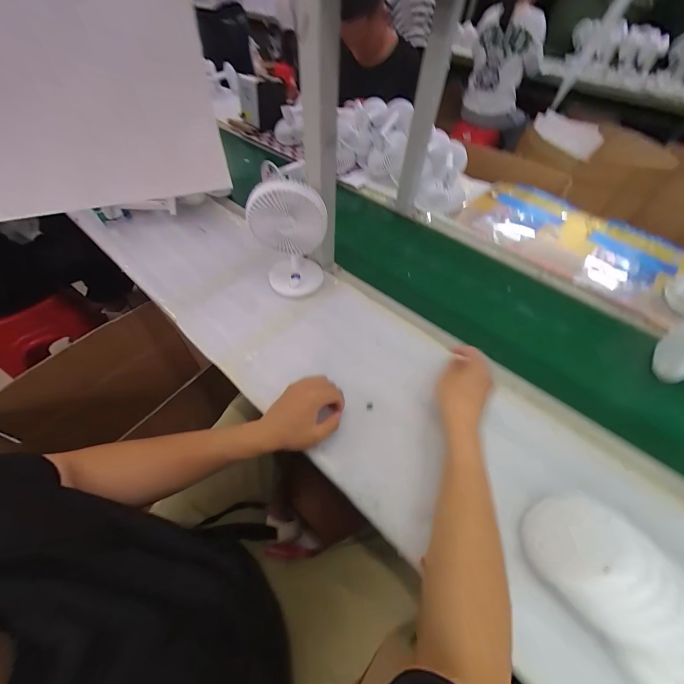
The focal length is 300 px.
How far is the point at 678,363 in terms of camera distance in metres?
0.51

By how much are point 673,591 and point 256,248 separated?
2.625 ft

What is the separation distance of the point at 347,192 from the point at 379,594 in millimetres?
1021

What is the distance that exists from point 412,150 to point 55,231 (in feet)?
3.95

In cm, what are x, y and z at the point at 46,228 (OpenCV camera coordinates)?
(-100.7, -38.8, 102.7)

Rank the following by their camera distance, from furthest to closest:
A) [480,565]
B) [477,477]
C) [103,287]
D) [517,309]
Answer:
1. [103,287]
2. [517,309]
3. [477,477]
4. [480,565]

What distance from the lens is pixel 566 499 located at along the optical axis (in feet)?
1.23

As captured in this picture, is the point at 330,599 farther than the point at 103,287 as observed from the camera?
No

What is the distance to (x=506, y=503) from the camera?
1.327 ft

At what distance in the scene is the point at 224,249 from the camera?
0.72m

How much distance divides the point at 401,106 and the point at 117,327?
1098 mm

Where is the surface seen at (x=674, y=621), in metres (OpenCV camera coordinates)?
(0.313, 0.264, 0.283)

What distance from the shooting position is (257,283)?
25.37 inches

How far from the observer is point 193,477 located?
38.2 cm

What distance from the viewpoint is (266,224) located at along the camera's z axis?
0.50 meters

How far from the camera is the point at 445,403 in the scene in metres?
0.39

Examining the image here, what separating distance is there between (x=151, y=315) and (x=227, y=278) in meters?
0.43

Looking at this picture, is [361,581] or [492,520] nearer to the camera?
[492,520]

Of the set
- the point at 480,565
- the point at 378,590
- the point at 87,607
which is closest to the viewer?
the point at 87,607

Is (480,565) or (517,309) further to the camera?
(517,309)

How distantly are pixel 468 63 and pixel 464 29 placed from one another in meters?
0.21

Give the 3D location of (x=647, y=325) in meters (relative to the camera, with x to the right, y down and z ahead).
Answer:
(0.635, -0.034, 0.624)

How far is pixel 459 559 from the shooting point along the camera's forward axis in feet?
1.05
